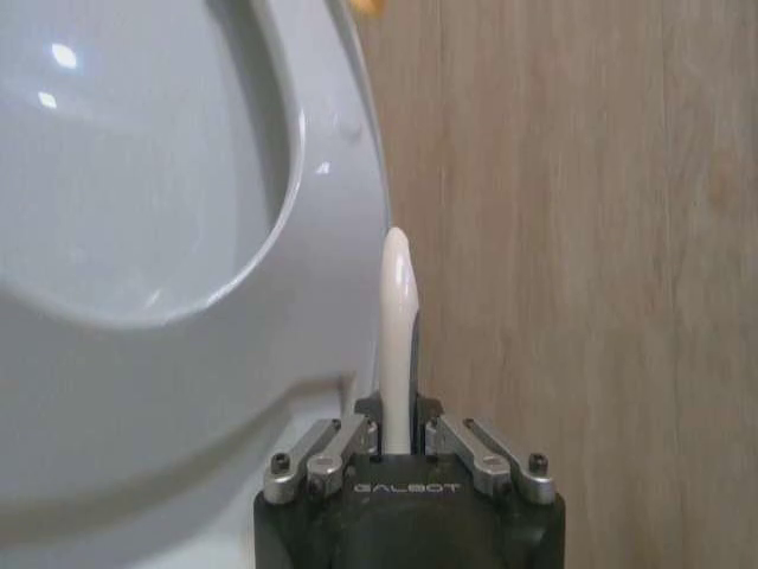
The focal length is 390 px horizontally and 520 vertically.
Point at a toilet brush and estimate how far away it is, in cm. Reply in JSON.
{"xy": [400, 332], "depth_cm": 18.2}
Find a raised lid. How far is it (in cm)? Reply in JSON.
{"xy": [119, 179], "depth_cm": 26.2}
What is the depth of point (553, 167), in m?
0.537
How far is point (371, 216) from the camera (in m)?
0.321
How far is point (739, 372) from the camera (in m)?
0.404
